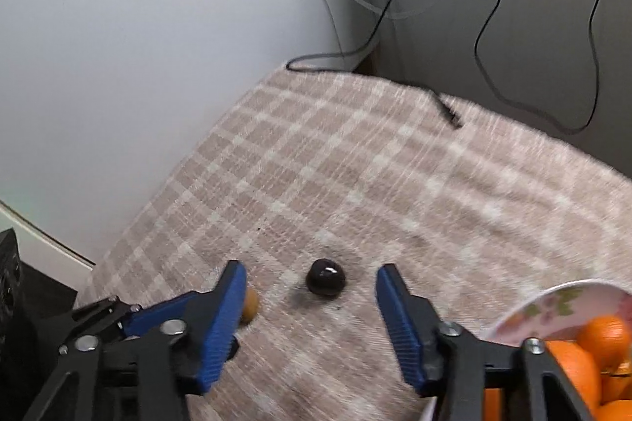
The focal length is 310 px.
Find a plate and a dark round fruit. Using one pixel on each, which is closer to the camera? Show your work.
Plate: at (557, 313), depth ~ 11.3 cm
Dark round fruit: at (326, 280), depth ~ 18.6 cm
Comparison: 11.3 < 18.6
Closer to the camera: plate
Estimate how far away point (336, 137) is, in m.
0.268
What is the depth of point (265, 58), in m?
0.380
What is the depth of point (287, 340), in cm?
18.3
